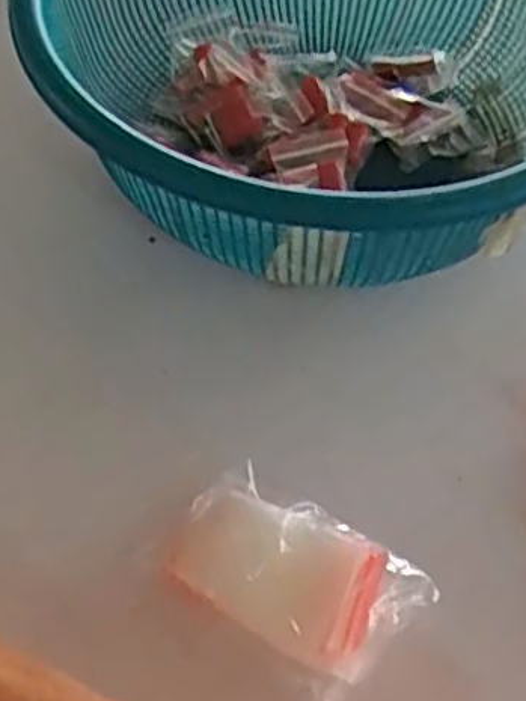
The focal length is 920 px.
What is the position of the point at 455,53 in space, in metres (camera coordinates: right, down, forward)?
(0.116, -0.179, 0.543)

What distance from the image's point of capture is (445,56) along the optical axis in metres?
0.544

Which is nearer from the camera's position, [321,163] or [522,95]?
[321,163]

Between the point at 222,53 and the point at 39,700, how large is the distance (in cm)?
37.6

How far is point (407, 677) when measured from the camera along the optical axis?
34.8cm

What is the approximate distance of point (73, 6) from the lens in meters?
0.475

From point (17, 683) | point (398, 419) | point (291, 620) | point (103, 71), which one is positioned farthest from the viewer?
point (103, 71)

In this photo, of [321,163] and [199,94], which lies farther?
[199,94]

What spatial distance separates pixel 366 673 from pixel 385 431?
119 mm

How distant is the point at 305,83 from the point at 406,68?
0.065m

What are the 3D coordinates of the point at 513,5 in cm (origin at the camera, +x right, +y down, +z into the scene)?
(14.4, -19.8, 51.6)

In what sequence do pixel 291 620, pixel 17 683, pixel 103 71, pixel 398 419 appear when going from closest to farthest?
pixel 17 683, pixel 291 620, pixel 398 419, pixel 103 71

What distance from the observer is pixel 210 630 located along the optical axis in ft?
1.149

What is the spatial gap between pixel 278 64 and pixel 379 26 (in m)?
0.079

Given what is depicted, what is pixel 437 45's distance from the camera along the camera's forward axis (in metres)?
0.545

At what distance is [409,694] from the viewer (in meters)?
0.344

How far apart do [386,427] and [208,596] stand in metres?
0.122

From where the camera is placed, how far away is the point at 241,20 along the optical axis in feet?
1.823

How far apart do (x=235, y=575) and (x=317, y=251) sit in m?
0.139

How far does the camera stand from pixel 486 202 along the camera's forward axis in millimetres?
351

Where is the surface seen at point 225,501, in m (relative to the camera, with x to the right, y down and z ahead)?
(-0.015, 0.062, 0.379)

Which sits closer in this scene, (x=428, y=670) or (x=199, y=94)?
(x=428, y=670)

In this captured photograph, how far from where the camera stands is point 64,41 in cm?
45.7
